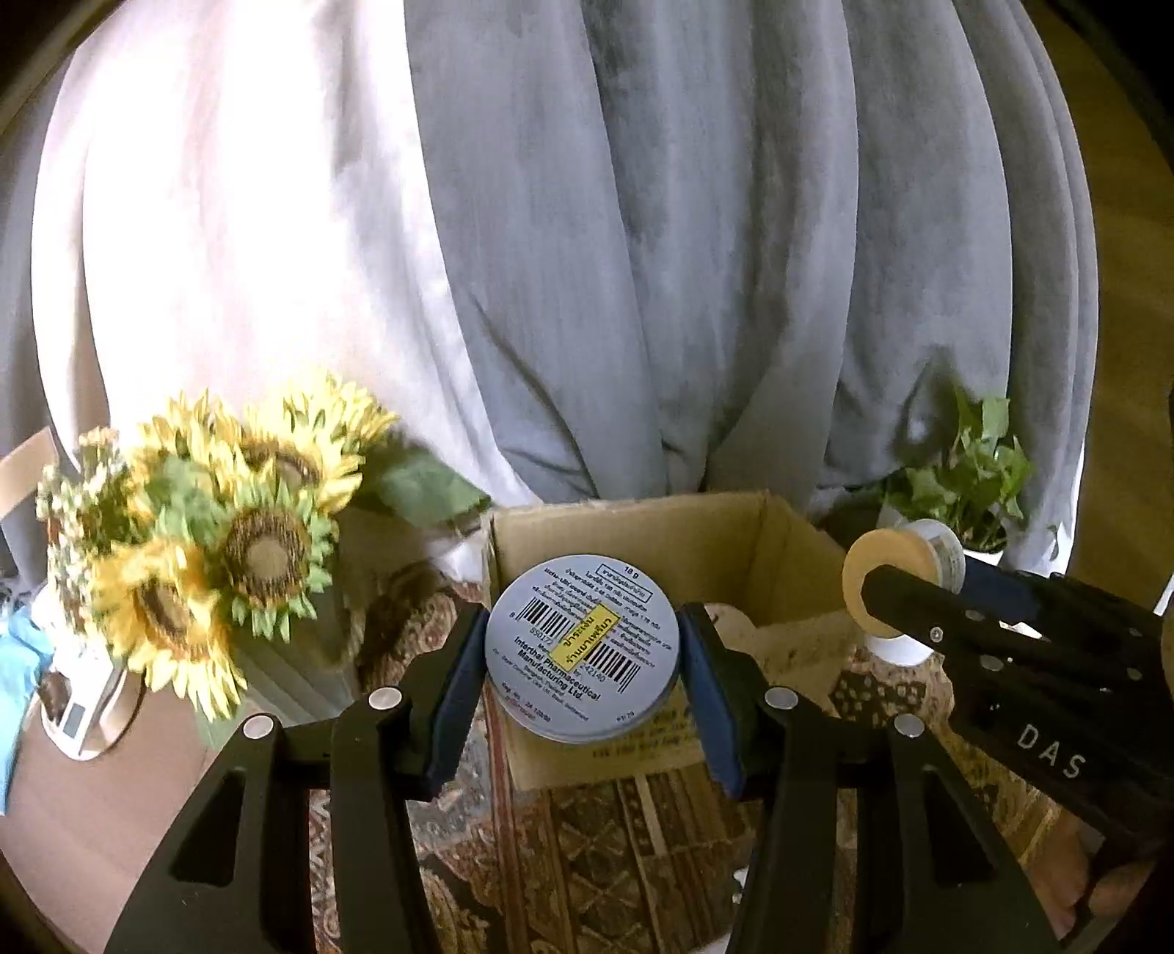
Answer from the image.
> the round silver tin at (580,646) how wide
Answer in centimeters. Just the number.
5
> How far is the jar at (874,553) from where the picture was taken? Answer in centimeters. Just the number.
13
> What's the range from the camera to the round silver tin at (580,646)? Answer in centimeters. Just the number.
10
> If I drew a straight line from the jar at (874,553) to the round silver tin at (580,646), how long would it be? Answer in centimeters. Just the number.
11
